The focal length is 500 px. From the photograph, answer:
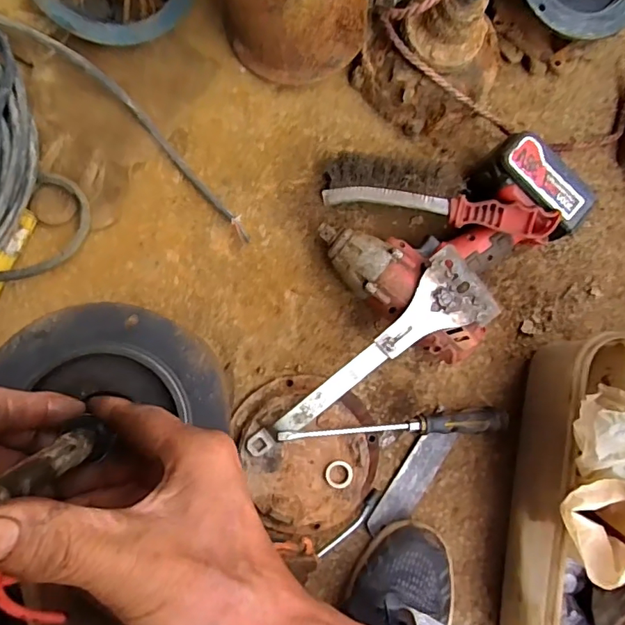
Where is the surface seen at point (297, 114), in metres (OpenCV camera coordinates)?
(-0.016, -0.206, 0.524)

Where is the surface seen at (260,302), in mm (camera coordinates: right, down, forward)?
(-53, -10, 510)

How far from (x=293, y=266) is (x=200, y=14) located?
27.4 centimetres

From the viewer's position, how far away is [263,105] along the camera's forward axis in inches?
20.43

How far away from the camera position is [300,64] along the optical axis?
479 mm

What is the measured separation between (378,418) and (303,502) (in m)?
0.114

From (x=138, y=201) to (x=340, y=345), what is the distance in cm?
24.7

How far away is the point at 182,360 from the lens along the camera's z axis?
307mm

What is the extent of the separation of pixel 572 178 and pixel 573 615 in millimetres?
408

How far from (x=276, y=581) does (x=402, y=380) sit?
344mm

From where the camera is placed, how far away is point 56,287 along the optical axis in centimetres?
47.6

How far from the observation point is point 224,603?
0.183 meters

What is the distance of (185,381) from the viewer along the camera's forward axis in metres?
0.306

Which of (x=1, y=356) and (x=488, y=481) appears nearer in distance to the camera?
(x=1, y=356)

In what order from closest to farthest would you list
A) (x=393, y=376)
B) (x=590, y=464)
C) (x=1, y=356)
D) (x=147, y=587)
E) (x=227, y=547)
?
(x=147, y=587), (x=227, y=547), (x=1, y=356), (x=590, y=464), (x=393, y=376)

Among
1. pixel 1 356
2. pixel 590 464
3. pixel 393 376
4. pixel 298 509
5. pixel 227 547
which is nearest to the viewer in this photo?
pixel 227 547

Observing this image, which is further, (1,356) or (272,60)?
(272,60)

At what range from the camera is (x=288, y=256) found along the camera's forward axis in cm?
51.5

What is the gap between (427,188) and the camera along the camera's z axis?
0.488m

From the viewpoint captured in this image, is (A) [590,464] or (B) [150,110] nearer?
(A) [590,464]

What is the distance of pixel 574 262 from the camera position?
1.845ft

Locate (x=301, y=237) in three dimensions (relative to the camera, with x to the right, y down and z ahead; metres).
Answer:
(-0.011, -0.077, 0.517)

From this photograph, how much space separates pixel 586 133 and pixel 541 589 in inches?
19.04
